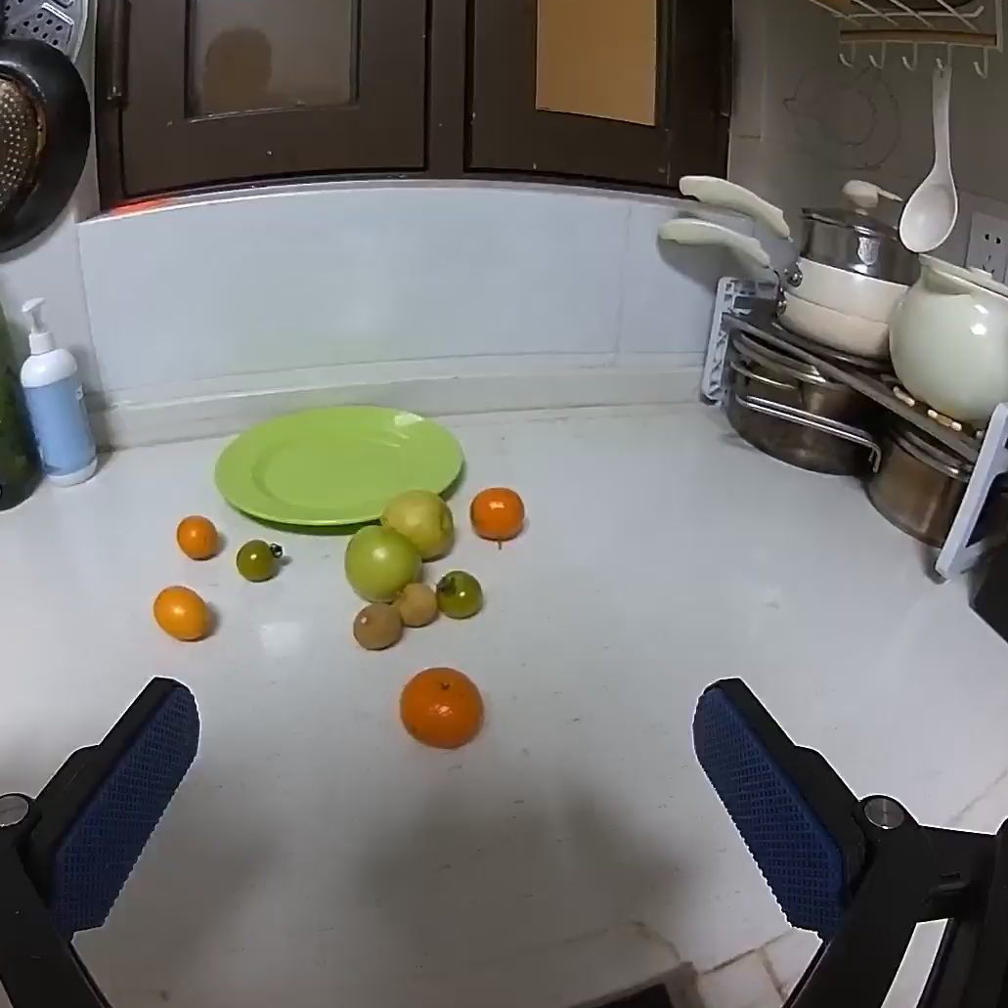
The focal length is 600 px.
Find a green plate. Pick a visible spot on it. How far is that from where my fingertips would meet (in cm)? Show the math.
Where the fingertips would meet: at (451, 668), depth ≈ 12.9 cm
Green plate: at (321, 467), depth ≈ 54.1 cm
Ahead = object depth − fingertip depth = 54.1 − 12.9 = 41.2 cm
Right of the fingertips ≈ -11.5 cm
Down from the fingertips ≈ -6.8 cm
Distance = √(ahead² + right² + down²) = √(41.2² + (-11.5)² + (-6.8)²) = 43.3 cm
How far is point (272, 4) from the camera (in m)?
0.462
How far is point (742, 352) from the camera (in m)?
0.593
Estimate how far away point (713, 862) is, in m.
0.228
